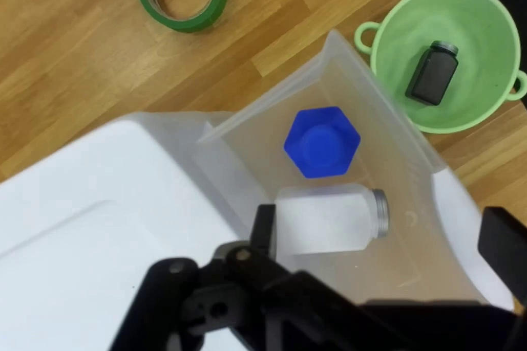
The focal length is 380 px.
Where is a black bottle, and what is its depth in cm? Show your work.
Position in the image: (435, 75)
Edge pixels: (420, 102), (447, 43)
Apparent size = √((447 − 420)² + (102 − 43)²) = 65 px
Physical size ≈ 7.0 cm
Depth = focal length × physical size / apparent size = 380 × 7.0 / 65 = 40.9 cm
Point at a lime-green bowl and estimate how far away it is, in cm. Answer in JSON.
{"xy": [484, 69], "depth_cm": 44.7}
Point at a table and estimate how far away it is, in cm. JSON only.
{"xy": [94, 73], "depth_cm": 47.5}
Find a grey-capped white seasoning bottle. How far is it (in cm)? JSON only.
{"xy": [323, 220], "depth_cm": 21.9}
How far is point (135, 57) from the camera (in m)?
0.470
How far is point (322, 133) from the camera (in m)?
0.190
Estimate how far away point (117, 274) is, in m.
0.186
